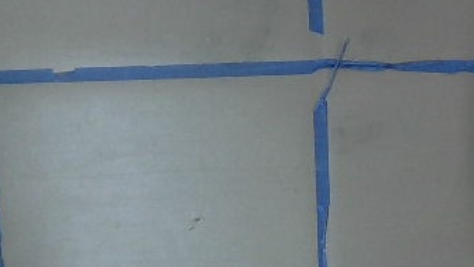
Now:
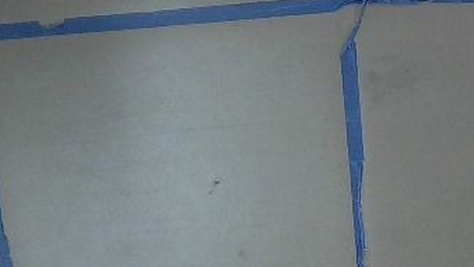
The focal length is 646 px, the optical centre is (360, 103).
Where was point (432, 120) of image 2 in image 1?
[391, 173]
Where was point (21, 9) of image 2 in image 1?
[38, 58]
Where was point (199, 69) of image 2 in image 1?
[189, 117]
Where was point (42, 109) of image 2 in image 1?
[47, 146]
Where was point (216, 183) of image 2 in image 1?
[196, 220]
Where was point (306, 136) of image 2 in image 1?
[280, 181]
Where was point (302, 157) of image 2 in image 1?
[275, 200]
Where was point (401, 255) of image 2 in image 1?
out of view
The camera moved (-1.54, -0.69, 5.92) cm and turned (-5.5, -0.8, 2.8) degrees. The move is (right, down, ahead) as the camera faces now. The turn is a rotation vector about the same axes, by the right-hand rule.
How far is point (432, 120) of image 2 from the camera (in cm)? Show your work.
In image 1: (391, 173)
Lens distortion: small
Corrected for the turn = (391, 173) rotated by (5.5, 0.8, -2.8) degrees = (402, 109)
Shift in x = 402 - 432 = -30 px
Pixels from centre = 402 - 360 = 42 px
Depth = (focal length * move right - pixels from centre * move ahead) / shift = (646 * (-1.54) - 42 * 5.92) / (-30) = (-994.84 - 248.64) / (-30) = -1243.48 / (-30) = 41.4 cm
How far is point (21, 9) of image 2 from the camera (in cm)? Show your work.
In image 1: (38, 58)
Lens distortion: small
Corrected for the turn = (38, 58) rotated by (5.5, 0.8, -2.8) degrees = (43, 11)
Shift in x = 43 - 21 = 22 px
Pixels from centre = 43 - 360 = -317 px
Depth = (focal length * move right - pixels from centre * move ahead) / shift = (646 * (-1.54) - (-317) * 5.92) / 22 = (-994.84 - (-1876.64)) / 22 = 881.8 / 22 = 40.1 cm
